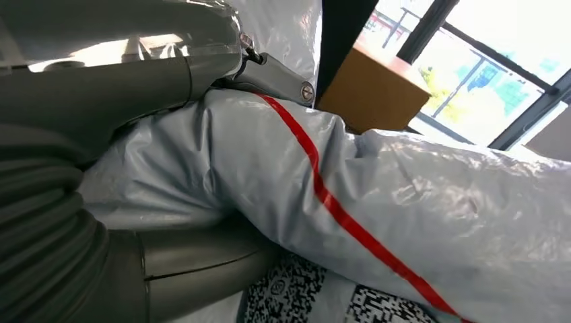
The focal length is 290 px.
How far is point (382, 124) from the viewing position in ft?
1.14
